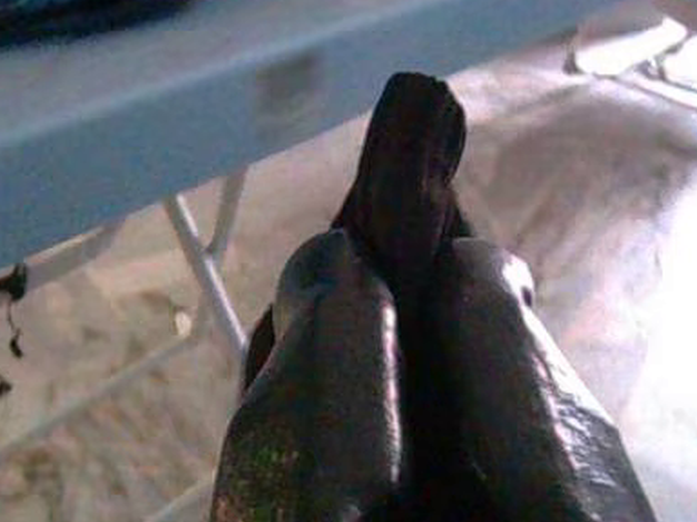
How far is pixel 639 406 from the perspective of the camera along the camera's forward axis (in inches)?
41.66

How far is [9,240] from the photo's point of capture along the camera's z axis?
23.9 centimetres

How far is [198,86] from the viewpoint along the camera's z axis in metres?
0.269

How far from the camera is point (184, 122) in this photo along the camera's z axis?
0.269m

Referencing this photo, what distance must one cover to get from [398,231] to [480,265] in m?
0.010

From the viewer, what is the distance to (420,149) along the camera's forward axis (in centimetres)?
8.8

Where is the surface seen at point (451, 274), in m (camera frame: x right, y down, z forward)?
(0.011, 0.001, 0.081)

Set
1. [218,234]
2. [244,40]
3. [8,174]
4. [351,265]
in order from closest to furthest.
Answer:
[351,265], [8,174], [244,40], [218,234]

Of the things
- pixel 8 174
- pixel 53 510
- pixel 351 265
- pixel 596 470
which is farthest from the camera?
pixel 53 510

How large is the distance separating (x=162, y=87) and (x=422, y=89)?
0.626 feet

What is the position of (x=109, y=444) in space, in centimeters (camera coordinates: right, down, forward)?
(-33.1, 25.5, 102.9)

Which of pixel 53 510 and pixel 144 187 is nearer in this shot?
pixel 144 187

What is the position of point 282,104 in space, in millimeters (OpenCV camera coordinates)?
(-27, -63, 296)

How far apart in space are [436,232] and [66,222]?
0.641 ft

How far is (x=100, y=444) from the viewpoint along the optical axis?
102.9 cm

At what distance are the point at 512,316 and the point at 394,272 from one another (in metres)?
0.016

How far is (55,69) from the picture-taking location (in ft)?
0.881

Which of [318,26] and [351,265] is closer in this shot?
[351,265]

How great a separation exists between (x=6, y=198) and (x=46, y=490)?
33.59 inches

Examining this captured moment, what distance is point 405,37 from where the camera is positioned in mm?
336

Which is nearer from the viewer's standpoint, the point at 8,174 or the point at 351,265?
the point at 351,265

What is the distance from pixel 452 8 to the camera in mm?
355

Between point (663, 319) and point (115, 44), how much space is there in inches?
43.53
